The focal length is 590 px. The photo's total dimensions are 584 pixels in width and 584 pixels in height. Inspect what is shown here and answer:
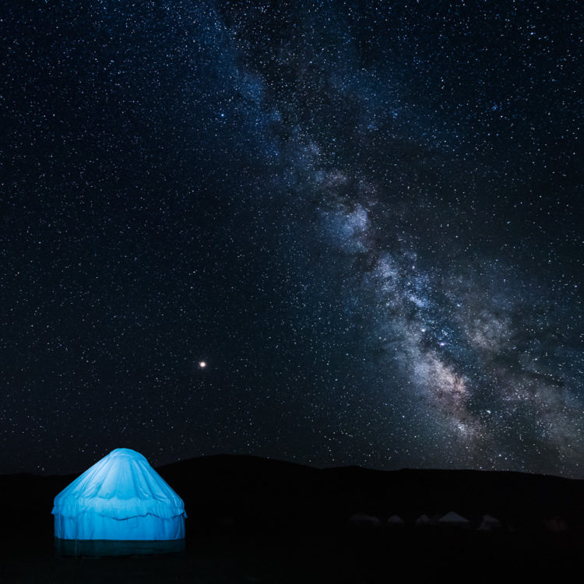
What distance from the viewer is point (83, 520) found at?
14.3 metres

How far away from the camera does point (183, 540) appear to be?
51.9 ft

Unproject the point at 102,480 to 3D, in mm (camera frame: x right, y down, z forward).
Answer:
(-4765, 4726, 14906)

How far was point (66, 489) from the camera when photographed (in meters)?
15.5

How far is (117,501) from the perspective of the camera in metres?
14.3

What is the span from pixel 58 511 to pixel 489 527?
75.3 feet

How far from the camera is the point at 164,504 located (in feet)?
49.0

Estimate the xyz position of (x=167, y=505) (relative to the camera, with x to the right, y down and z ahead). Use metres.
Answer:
(-3.14, 5.40, 14.98)

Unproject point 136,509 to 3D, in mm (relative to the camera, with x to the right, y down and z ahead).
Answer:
(-3763, 5272, 14367)

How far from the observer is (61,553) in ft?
47.5

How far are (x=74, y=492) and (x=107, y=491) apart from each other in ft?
3.24

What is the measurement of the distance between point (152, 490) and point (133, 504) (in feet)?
2.65

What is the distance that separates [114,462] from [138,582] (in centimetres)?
510

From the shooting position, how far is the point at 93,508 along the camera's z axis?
559 inches

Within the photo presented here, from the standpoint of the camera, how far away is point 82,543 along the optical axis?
1423cm

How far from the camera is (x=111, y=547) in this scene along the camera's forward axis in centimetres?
1414

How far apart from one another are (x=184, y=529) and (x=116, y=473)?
2.59m

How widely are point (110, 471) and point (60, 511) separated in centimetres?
148
